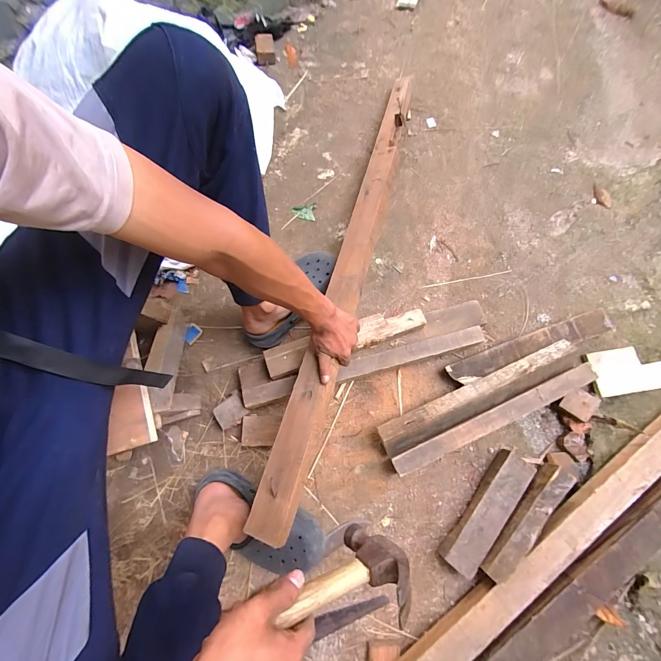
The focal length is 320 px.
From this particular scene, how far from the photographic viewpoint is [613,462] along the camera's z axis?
0.678 metres

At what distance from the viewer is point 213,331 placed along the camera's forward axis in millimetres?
774

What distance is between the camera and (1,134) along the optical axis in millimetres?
179

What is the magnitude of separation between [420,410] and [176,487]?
550mm

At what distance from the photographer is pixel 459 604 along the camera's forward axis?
2.032 ft

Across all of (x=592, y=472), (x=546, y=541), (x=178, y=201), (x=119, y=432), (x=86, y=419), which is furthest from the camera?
(x=592, y=472)

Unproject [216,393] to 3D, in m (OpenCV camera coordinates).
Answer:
(-0.263, 0.146, 0.744)

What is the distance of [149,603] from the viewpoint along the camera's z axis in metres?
0.424

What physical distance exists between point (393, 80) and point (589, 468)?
3.673ft

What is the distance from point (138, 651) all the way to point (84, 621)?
141 mm

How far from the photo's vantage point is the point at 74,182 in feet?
0.717

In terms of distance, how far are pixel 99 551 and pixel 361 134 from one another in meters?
1.030

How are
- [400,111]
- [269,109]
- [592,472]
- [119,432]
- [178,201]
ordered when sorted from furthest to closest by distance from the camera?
[269,109] > [400,111] > [592,472] > [119,432] > [178,201]

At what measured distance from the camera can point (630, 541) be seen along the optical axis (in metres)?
0.619

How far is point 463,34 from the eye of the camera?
1.040 m

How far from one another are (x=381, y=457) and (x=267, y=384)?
294 mm

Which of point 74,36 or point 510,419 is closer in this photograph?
point 510,419

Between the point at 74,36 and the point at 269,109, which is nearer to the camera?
the point at 74,36

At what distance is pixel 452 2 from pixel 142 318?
1.322 m

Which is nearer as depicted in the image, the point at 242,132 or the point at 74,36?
the point at 242,132

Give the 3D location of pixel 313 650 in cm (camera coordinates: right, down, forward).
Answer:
(-3.3, 61.7, 62.2)

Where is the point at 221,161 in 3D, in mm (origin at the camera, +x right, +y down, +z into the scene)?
(-131, -205, 390)

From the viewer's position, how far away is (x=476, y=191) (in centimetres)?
87.1
